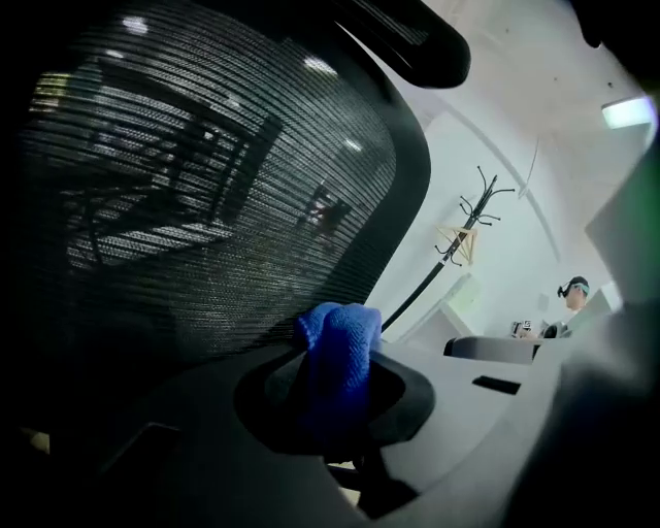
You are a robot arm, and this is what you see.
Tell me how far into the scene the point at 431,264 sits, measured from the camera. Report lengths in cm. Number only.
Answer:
114.1
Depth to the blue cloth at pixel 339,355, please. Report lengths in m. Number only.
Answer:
0.076
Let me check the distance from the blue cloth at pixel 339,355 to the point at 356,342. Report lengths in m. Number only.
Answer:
0.011
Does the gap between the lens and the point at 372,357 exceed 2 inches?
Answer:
yes
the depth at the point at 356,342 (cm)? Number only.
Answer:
7.7
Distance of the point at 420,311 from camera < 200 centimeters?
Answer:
yes
